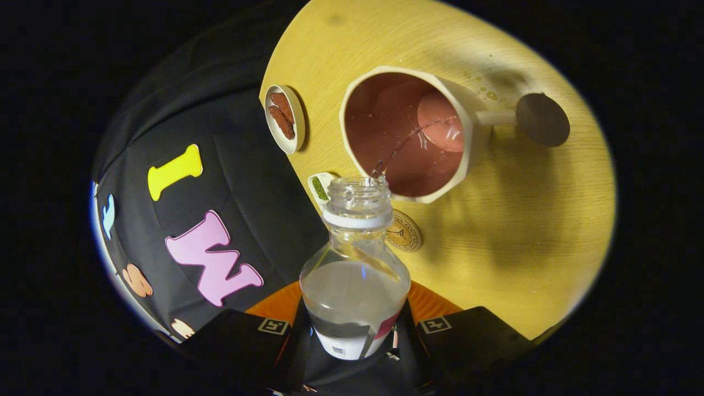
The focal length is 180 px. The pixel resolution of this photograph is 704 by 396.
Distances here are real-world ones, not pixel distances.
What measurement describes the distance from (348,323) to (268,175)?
0.643 meters

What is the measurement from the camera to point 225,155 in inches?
20.69

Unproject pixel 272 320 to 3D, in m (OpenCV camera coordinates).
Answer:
(-0.042, 0.066, 0.065)

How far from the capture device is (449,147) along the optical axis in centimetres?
14.3

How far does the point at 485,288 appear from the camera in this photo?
21.2cm

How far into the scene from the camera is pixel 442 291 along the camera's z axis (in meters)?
0.309

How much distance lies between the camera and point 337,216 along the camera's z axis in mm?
82

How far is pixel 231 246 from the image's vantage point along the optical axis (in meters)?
0.503

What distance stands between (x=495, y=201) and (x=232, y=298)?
0.803 metres

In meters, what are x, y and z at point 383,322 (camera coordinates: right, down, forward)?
(0.014, 0.071, 0.076)

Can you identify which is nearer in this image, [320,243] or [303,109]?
[303,109]

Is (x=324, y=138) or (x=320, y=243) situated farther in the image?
(x=320, y=243)

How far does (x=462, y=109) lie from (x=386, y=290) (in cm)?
10.3

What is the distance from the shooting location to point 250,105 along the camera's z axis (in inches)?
22.83

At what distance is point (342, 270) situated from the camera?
8.5cm

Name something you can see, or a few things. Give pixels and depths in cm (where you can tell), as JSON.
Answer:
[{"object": "table", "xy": [522, 231]}, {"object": "cup", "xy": [410, 132], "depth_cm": 14.2}, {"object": "coaster", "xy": [543, 119]}]

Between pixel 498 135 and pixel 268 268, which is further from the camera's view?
pixel 268 268

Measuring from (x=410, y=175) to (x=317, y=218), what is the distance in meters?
0.568
